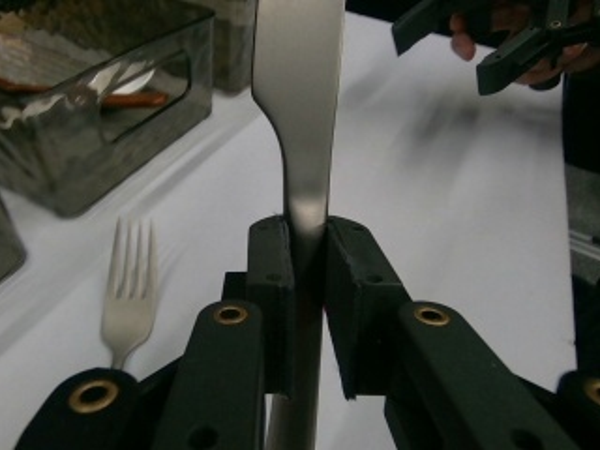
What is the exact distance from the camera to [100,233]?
0.220m

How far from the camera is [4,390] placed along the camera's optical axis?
6.15 inches

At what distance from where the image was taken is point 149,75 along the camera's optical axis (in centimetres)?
30.9

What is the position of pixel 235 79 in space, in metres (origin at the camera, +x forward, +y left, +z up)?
(0.334, 0.054, 0.120)

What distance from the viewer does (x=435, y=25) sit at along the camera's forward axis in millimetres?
314

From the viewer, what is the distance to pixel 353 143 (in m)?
0.322

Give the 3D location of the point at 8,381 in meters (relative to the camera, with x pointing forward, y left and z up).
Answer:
(0.159, 0.121, -0.065)

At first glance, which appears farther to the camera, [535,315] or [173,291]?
[535,315]

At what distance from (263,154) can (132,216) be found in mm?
105

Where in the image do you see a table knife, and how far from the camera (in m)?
[299, 104], 0.093 m

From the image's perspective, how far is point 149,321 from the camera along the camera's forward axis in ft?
0.608

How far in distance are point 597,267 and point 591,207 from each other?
265mm

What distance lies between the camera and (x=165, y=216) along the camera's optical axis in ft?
0.778

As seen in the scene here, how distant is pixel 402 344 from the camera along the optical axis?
0.226ft

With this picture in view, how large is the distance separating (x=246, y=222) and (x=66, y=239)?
10.1 centimetres

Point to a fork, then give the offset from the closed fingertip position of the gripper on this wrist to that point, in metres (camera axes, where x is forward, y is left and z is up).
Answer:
(128, 282), offset (0.085, 0.088, -0.021)

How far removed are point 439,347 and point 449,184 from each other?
26.0 cm

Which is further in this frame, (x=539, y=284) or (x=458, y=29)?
(x=458, y=29)

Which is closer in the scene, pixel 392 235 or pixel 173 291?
pixel 173 291
